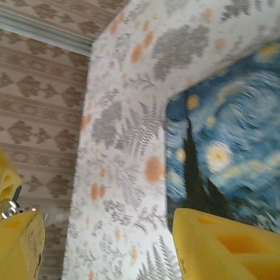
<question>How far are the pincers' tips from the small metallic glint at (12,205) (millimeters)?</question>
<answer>95</answer>
